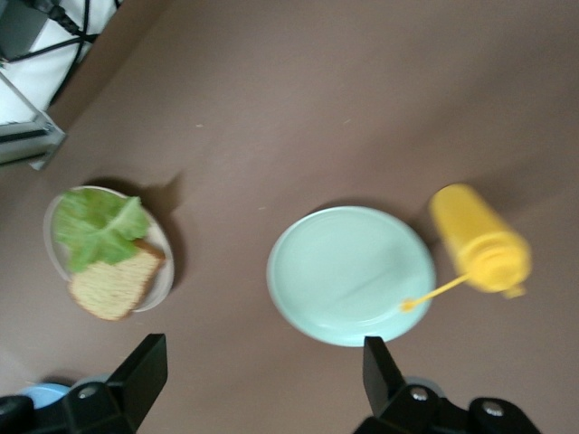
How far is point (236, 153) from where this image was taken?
0.422m

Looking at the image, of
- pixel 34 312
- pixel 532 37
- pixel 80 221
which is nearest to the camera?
pixel 532 37

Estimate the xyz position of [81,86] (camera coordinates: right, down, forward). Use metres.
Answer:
(-0.260, -0.164, 0.429)

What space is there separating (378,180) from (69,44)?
15.12 inches

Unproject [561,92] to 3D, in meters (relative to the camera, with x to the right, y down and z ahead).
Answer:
(0.258, -0.121, 0.332)

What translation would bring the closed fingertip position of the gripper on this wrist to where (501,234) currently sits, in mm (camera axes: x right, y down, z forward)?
(171, -48, 102)

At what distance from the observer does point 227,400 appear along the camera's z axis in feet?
1.943

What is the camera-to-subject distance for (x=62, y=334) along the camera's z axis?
614 mm

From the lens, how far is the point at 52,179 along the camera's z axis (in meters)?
0.492

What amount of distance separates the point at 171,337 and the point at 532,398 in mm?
529

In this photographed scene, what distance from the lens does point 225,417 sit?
60.9 centimetres

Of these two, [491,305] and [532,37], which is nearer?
[532,37]

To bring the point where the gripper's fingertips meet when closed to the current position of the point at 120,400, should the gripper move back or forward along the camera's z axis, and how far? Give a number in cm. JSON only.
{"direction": "back", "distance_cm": 5.2}

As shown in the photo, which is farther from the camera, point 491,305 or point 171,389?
point 171,389

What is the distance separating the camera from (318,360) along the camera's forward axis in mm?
519

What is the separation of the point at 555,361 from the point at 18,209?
0.779 m

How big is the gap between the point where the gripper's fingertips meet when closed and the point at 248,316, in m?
0.364

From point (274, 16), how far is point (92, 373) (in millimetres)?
667

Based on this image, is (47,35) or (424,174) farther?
(47,35)

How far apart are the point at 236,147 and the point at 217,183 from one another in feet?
0.179

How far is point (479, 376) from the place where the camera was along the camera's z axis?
18.59 inches

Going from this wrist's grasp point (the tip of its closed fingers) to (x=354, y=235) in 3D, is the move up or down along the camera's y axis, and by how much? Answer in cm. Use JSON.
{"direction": "up", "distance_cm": 4.0}

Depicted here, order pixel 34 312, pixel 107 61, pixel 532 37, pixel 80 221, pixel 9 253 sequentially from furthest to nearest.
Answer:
pixel 34 312 → pixel 9 253 → pixel 80 221 → pixel 107 61 → pixel 532 37

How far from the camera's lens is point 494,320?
0.437m

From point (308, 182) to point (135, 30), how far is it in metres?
0.260

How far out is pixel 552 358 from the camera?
0.440m

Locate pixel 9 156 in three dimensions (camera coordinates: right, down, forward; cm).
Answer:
(-32.9, -7.2, 40.4)
